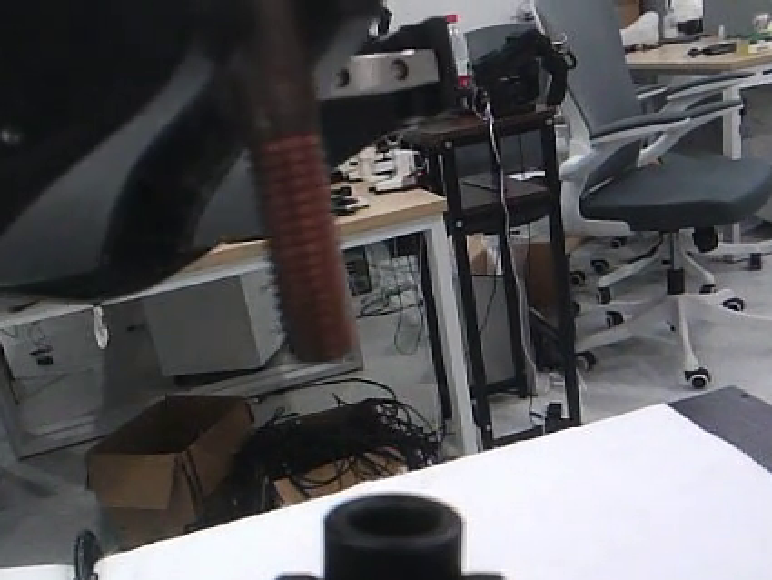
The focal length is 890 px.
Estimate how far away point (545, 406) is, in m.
2.481
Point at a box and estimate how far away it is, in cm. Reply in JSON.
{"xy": [153, 473], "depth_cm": 204.1}
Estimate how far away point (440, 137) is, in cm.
195.7
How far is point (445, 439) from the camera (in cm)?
242.0
